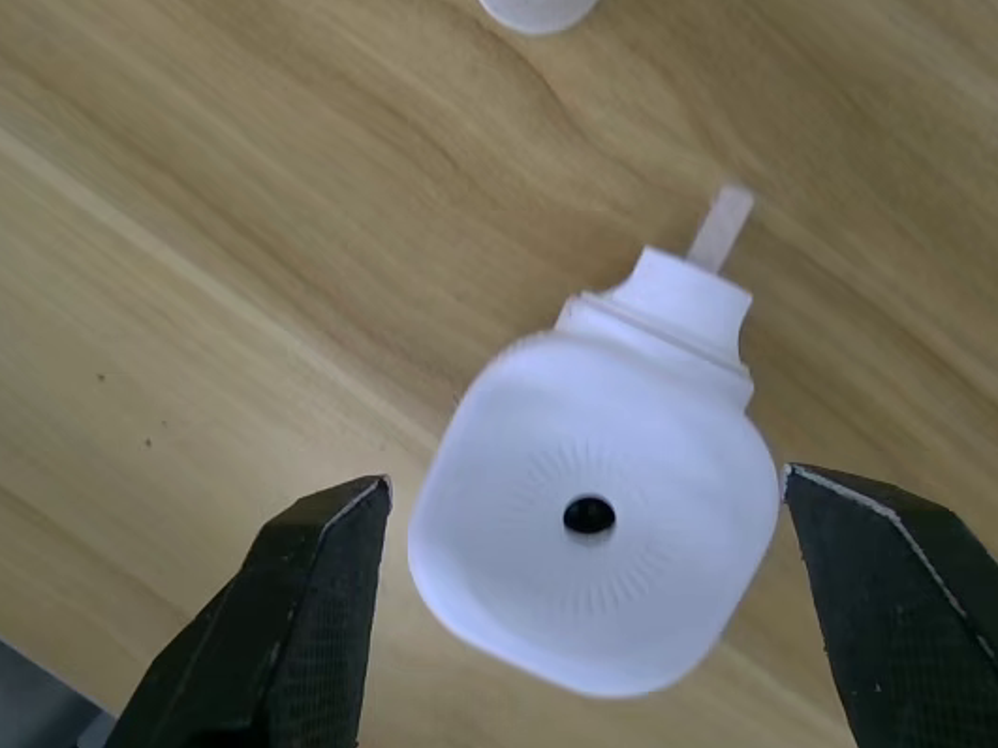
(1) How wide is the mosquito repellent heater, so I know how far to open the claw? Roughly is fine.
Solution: 4 centimeters
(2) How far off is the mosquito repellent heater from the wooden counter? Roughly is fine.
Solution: 9 centimeters
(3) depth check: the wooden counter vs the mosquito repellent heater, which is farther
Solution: the wooden counter
